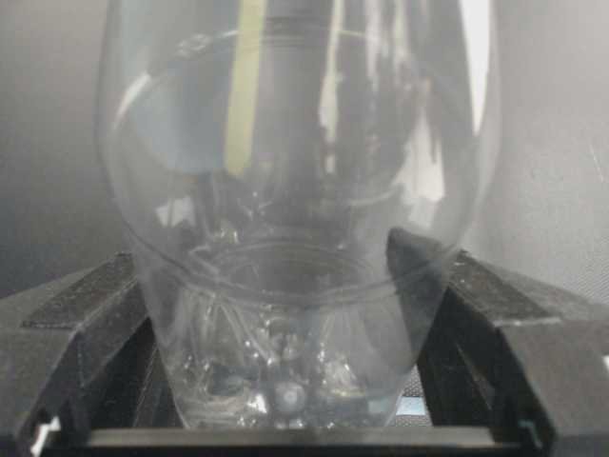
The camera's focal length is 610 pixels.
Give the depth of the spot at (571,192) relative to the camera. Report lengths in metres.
0.201 m
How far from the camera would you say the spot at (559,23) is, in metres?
0.213 m
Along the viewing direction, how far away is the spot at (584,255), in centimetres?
19.7 cm
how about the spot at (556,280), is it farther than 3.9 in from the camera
yes
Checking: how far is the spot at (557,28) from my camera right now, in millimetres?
212 mm
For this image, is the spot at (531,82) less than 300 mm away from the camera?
yes
